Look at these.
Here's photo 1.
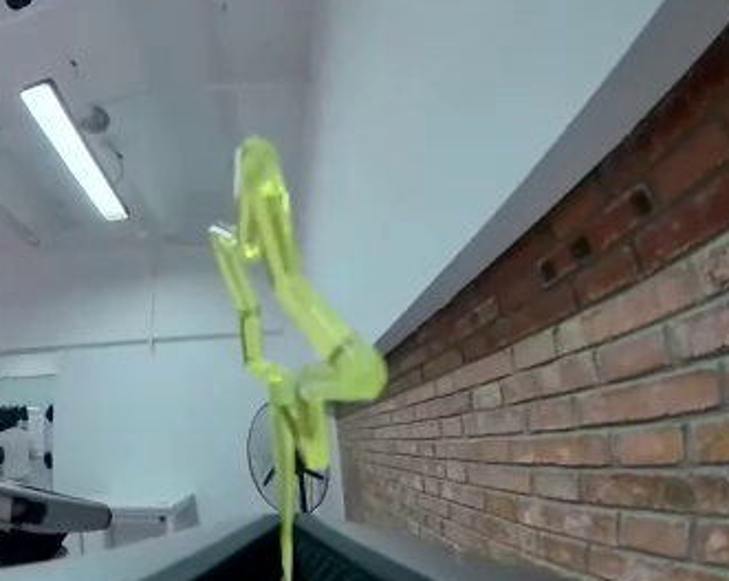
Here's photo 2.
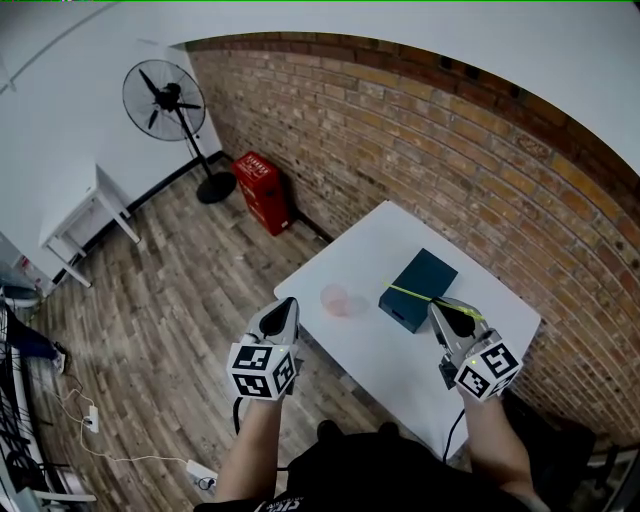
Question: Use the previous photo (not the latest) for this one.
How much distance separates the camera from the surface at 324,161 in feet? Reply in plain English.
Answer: 5.3 feet or so.

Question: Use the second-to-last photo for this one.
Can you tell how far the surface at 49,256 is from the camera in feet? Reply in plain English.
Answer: Estimated at 8.7 feet.

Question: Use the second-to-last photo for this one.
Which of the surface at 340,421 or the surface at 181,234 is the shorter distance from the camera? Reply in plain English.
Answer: The surface at 340,421 is closer.

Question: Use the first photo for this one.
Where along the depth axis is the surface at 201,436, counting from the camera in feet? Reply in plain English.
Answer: Roughly 7.6 feet.

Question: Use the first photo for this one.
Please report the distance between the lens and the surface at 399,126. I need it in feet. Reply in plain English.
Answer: 2.5 feet, roughly.

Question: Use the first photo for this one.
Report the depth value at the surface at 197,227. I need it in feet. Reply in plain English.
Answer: Its depth is about 9.7 feet.

